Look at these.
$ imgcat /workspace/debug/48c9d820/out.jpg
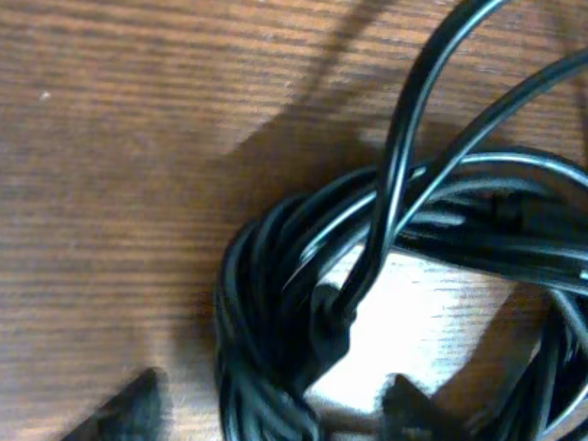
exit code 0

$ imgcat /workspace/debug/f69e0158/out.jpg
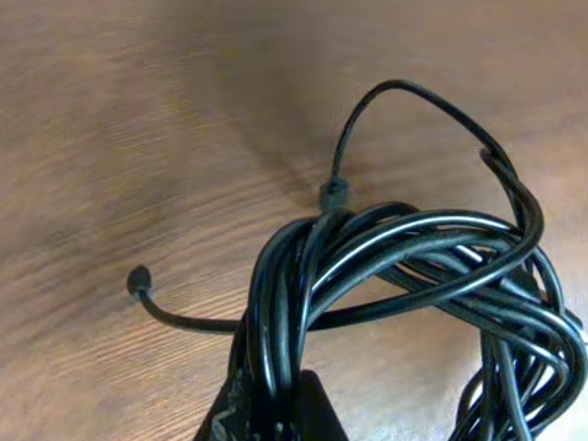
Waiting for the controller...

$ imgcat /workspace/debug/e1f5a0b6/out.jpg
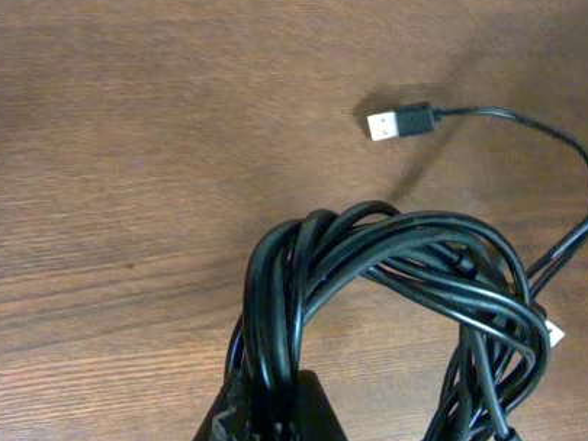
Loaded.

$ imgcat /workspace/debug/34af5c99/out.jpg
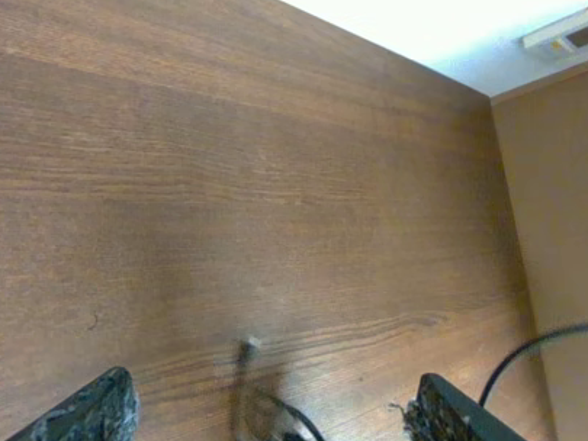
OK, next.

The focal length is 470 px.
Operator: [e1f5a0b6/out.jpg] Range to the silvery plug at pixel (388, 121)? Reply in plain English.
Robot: About 22.9 centimeters from the camera.
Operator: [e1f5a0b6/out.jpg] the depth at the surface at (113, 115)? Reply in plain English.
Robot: I'd say 21.3 centimeters.
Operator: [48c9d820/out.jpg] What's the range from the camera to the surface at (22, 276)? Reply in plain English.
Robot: It's about 8.8 centimeters away.
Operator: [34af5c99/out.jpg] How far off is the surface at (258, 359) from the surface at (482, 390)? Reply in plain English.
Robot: Estimated: 46.7 centimeters.
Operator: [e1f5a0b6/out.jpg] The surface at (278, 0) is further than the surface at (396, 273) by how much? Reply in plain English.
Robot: By about 11.6 centimeters.
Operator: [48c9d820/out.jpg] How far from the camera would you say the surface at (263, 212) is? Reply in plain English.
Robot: It's 9.9 centimeters away.
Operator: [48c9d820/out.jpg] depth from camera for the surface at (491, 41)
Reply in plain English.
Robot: Looks like 10.7 centimeters.
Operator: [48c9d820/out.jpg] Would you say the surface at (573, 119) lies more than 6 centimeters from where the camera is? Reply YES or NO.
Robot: YES.
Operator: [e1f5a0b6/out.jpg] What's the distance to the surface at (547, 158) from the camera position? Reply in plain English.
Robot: Maybe 24.5 centimeters.
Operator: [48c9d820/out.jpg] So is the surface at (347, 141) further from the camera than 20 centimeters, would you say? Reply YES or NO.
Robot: NO.
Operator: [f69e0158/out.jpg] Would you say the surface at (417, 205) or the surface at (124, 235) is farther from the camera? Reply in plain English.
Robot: The surface at (417, 205) lies farther out.
